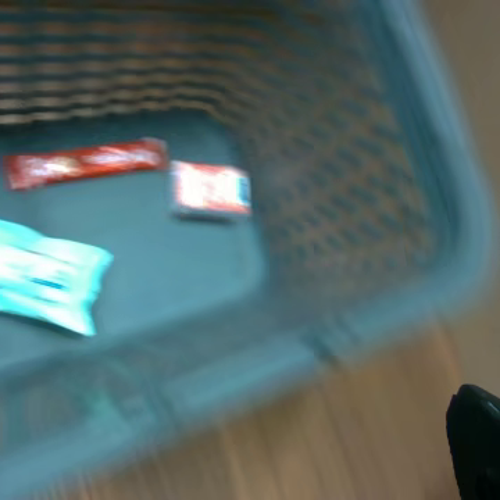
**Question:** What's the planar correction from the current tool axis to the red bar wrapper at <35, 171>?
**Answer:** left: 18.6 centimeters; down: 5.1 centimeters

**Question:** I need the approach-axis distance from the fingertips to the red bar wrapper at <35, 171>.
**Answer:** about 35.6 centimeters

